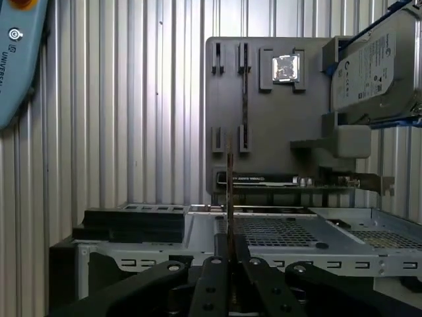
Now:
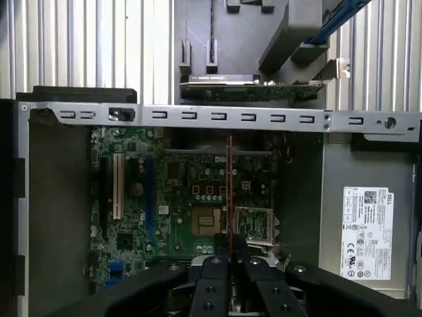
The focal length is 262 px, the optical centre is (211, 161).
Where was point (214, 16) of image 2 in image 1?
[247, 99]
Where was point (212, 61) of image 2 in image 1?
[246, 147]
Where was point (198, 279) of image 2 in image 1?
on the gripper
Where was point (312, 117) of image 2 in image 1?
[368, 263]
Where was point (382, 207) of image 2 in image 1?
out of view
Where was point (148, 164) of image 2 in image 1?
hidden
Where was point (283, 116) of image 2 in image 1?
[339, 262]
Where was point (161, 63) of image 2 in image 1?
[193, 142]
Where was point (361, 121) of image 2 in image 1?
[415, 265]
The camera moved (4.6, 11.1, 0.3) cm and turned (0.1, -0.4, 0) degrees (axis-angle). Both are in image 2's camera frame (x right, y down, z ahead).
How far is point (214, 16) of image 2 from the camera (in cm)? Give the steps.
In image 1: (247, 99)
Lens distortion: small
With the camera's turn undone = (247, 99) rotated by (-0.1, 0.4, 0) degrees = (249, 99)
Shift in y = 99 - 16 = 83 px
Pixels from centre = 99 - 161 = -62 px
Depth = (focal length * move down - pixels from centre * move ahead) / shift = (262 * 11.1 - (-62) * 0.3) / 83 = (2908.2 - (-18.6)) / 83 = 2926.8 / 83 = 35.3 cm
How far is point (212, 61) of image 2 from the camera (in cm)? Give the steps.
In image 1: (246, 147)
Lens distortion: small
With the camera's turn undone = (246, 147) rotated by (-0.1, 0.4, 0) degrees = (248, 147)
Shift in y = 147 - 61 = 86 px
Pixels from centre = 147 - 161 = -14 px
Depth = (focal length * move down - pixels from centre * move ahead) / shift = (262 * 11.1 - (-14) * 0.3) / 86 = (2908.2 - (-4.2)) / 86 = 2912.4 / 86 = 33.9 cm
